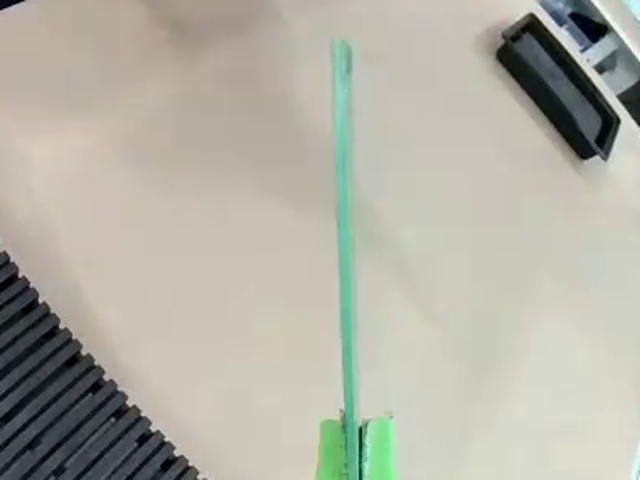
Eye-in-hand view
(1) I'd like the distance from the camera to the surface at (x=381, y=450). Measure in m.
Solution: 0.130 m
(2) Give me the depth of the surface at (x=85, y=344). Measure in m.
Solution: 0.277 m
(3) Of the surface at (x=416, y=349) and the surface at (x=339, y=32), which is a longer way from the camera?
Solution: The surface at (x=339, y=32)
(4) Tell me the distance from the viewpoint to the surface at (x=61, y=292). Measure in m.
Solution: 0.283 m
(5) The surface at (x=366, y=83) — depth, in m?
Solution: 0.498 m
